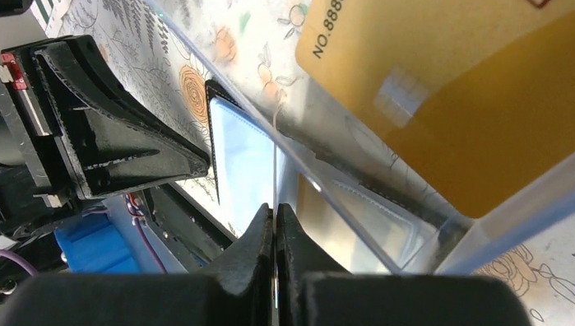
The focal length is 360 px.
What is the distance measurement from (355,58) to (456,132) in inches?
0.94

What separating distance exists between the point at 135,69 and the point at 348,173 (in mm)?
226

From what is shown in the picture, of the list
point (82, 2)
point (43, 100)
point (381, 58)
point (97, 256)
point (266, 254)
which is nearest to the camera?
point (381, 58)

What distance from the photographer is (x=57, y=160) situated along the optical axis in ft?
0.75

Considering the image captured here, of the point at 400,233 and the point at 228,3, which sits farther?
the point at 228,3

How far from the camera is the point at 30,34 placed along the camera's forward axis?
218 millimetres

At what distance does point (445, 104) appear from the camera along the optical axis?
62mm

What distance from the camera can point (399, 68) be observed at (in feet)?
0.21

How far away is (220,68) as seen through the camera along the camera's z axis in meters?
0.20

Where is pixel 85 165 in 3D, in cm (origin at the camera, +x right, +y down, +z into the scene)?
(-13.3, 0.1, 23.0)

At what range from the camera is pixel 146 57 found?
267 mm

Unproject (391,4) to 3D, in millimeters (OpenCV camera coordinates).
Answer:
(18, -27, 61)

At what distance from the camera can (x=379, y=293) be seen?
0.03 m

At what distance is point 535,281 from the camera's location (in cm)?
11.2

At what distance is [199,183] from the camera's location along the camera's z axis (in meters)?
0.29

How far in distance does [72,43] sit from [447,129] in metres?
0.24

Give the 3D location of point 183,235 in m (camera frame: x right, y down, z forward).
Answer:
(-0.118, 0.081, 0.396)

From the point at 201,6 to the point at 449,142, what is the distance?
0.534 ft

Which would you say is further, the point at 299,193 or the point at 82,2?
the point at 82,2

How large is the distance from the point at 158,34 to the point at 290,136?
130mm

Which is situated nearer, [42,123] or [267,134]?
[267,134]

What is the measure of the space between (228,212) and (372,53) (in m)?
0.20

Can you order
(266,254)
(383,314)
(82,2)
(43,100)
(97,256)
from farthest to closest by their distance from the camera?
(97,256)
(82,2)
(43,100)
(266,254)
(383,314)
